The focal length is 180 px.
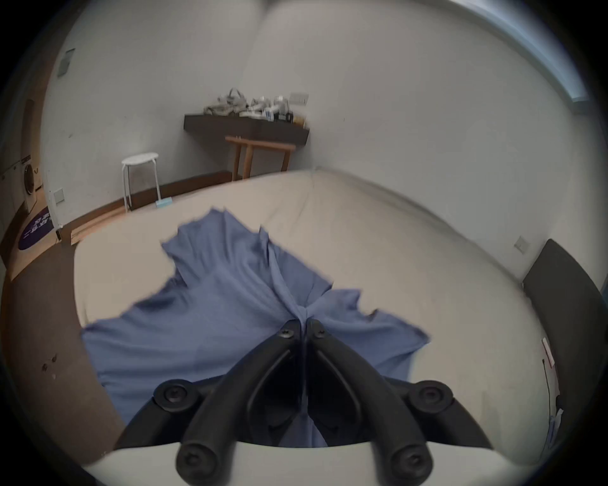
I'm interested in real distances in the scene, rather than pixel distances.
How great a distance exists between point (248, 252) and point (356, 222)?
1.373 feet

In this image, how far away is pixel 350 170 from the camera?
127.2cm

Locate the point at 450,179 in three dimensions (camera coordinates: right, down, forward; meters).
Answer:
(1.009, -0.442, 0.922)

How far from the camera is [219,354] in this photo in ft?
0.530

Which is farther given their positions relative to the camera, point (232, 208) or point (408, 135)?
point (408, 135)

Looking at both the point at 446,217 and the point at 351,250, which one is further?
the point at 446,217

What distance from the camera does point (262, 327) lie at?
205 mm

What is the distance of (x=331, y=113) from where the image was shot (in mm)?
1138

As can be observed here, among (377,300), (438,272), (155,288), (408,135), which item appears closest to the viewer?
(155,288)

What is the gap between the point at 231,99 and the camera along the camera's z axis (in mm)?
1157

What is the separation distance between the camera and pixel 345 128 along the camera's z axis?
1.148 m

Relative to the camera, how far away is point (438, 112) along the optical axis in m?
0.763

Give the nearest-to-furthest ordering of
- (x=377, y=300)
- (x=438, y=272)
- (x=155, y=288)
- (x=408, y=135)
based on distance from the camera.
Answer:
(x=155, y=288) < (x=377, y=300) < (x=438, y=272) < (x=408, y=135)

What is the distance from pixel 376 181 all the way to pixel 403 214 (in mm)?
453

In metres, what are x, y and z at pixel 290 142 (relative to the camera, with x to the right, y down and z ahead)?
(-0.103, -0.736, 1.176)

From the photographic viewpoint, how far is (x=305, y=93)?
3.753 ft

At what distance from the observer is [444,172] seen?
925mm

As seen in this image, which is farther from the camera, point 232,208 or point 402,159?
point 402,159

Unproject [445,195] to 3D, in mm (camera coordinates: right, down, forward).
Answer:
(995, -342, 982)

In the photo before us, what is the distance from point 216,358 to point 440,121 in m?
1.527

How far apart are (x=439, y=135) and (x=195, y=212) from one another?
142.3cm

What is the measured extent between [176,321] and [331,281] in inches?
10.34

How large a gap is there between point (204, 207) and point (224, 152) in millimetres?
1706
